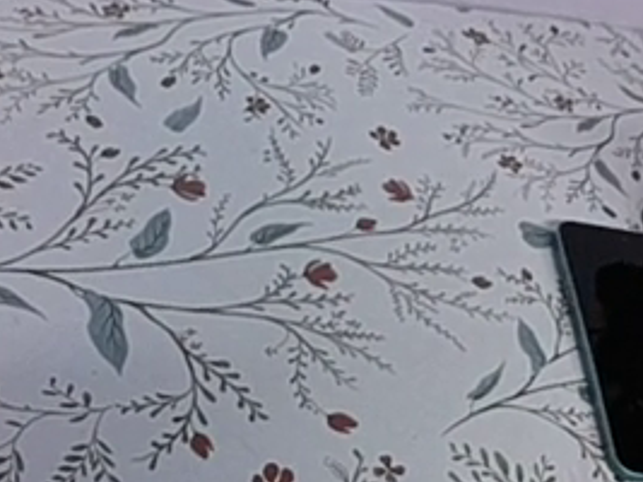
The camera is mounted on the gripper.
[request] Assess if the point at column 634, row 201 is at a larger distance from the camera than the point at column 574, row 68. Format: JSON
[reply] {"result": false}
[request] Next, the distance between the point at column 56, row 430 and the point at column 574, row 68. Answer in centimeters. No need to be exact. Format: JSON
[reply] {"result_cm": 43}
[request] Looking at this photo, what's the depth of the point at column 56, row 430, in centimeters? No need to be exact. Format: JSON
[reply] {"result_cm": 29}
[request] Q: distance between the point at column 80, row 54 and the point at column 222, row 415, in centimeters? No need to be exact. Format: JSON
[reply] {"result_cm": 22}
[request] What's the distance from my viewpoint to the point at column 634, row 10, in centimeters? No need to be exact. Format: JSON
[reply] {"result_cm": 61}
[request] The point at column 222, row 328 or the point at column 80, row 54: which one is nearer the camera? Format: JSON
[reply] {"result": "point at column 222, row 328"}
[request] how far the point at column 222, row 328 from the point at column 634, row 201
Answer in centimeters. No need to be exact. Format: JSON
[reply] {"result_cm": 27}
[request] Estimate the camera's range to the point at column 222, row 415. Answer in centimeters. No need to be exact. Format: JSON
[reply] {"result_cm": 31}
